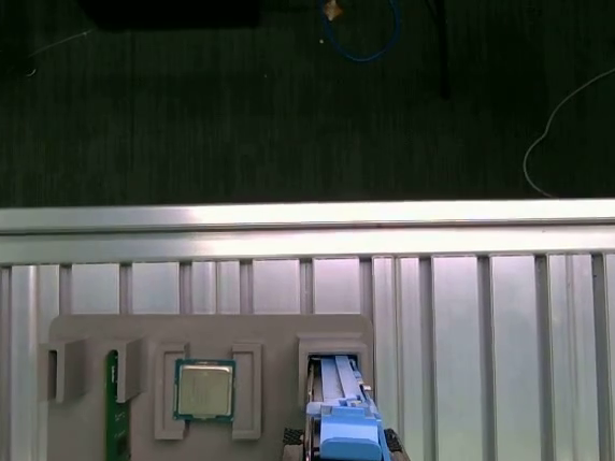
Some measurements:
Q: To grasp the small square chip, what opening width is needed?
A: Something like 1.4 inches.
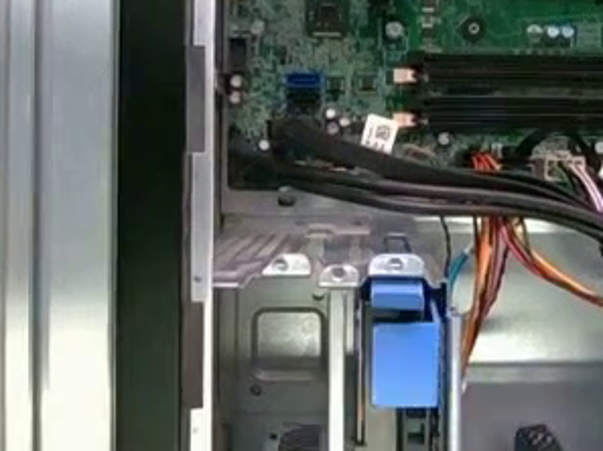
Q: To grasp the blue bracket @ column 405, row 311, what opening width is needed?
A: Something like 0.9 inches.
